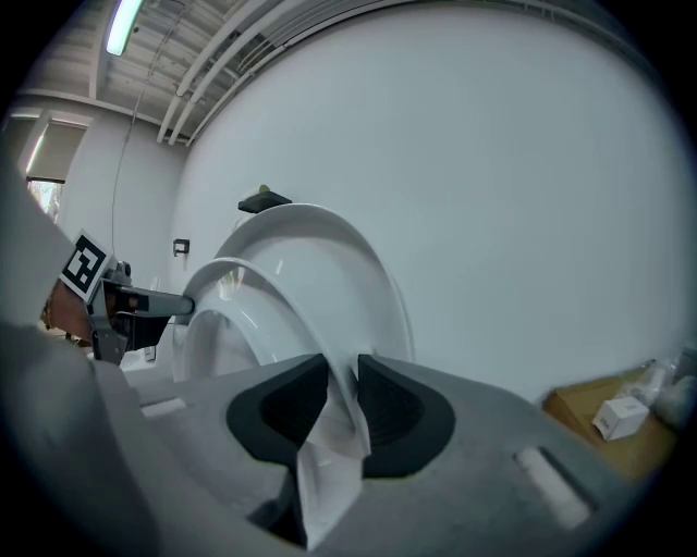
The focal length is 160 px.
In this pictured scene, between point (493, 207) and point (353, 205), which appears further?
point (353, 205)

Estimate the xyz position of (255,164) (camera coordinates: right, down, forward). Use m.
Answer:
(-0.381, -0.468, 0.560)

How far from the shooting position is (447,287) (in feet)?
0.95

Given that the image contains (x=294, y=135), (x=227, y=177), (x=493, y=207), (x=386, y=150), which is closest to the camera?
(x=493, y=207)

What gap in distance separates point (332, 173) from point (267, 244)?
305 mm

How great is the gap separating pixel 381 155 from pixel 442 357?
47.5 cm

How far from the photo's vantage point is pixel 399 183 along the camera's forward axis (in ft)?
1.06

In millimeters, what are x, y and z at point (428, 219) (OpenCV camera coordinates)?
(165, -115, 302)

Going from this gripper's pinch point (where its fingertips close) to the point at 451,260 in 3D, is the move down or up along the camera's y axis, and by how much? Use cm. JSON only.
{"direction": "up", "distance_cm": 8.4}

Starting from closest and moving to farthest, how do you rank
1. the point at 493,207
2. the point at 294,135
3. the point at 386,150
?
1. the point at 493,207
2. the point at 386,150
3. the point at 294,135

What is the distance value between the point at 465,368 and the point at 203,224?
132.5 centimetres

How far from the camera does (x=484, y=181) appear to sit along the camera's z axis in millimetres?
246

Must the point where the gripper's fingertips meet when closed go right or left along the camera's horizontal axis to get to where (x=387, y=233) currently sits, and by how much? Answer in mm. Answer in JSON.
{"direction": "right", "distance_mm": 94}

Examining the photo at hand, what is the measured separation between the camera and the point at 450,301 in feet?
0.94

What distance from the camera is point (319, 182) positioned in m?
0.41

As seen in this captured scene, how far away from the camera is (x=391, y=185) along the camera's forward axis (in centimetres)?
33.2

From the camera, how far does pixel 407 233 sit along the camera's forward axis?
12.62 inches

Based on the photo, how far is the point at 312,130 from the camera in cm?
43.2

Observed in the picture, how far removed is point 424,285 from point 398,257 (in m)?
0.08

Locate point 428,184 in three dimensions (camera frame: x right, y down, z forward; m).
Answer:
(0.172, -0.193, 0.298)

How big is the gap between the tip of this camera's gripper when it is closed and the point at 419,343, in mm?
273

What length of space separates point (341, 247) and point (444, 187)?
0.923ft

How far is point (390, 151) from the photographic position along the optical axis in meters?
0.33

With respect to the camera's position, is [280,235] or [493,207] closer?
[280,235]

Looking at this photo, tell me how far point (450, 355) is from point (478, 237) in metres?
0.24

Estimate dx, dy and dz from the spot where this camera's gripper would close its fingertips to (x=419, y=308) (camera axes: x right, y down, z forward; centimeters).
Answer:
(15.5, 1.2, 20.5)
